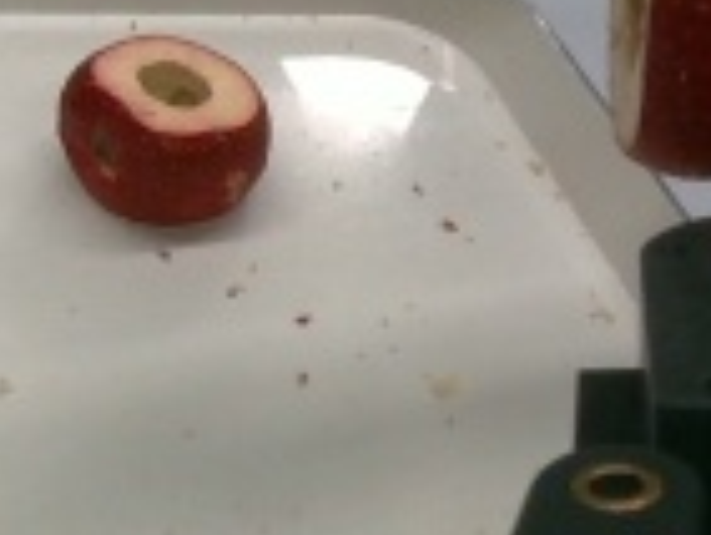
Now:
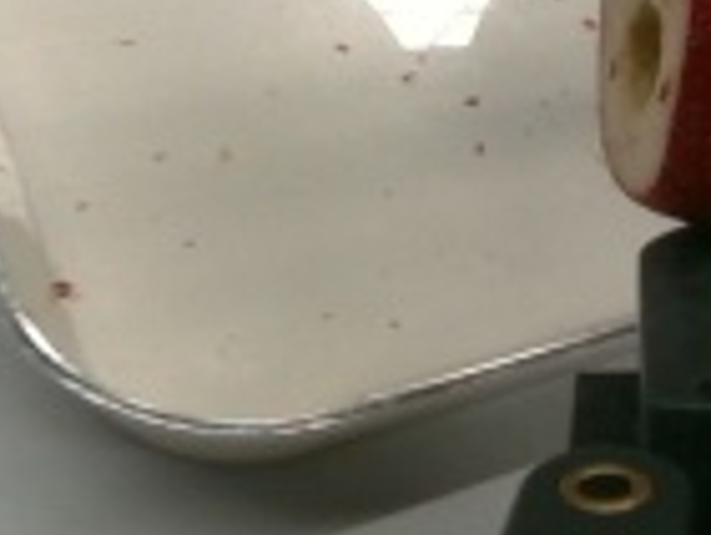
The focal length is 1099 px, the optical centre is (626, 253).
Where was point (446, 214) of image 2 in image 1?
[253, 459]
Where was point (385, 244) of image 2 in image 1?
[175, 499]
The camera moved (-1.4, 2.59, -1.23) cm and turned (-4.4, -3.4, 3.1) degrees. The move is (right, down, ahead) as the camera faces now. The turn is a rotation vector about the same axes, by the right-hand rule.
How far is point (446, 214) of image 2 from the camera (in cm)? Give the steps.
Same point in image 1: (253, 459)
Lens distortion: small
Corrected for the turn = (253, 459) rotated by (4.4, 3.4, -3.1) degrees = (337, 387)
Disparity in y = 387 - 214 = 173 px
Pixels from centre = 387 - 253 = 134 px
Depth = (focal length * move down - pixels from centre * move ahead) / disparity = (1099 * 2.59 - 134 * (-1.23)) / 173 = (2846.41 - (-164.82)) / 173 = 3011.23 / 173 = 17.4 cm
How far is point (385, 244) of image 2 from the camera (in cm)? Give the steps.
Same point in image 1: (175, 499)
Lens distortion: small
Corrected for the turn = (175, 499) rotated by (4.4, 3.4, -3.1) degrees = (266, 429)
Disparity in y = 429 - 244 = 185 px
Pixels from centre = 429 - 253 = 176 px
Depth = (focal length * move down - pixels from centre * move ahead) / disparity = (1099 * 2.59 - 176 * (-1.23)) / 185 = (2846.41 - (-216.48)) / 185 = 3062.89 / 185 = 16.6 cm
